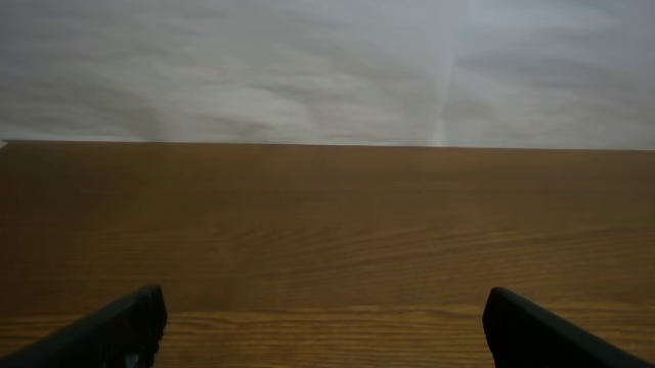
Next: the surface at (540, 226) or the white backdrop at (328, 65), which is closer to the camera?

The surface at (540, 226)

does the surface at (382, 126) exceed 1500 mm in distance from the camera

No

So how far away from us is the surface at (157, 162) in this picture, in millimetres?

Roughly 563 mm

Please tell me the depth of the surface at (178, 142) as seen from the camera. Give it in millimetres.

Roughly 636 mm

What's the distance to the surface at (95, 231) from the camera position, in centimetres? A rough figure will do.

Roughly 40 cm

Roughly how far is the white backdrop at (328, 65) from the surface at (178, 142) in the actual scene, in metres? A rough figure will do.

Roughly 0.32 m

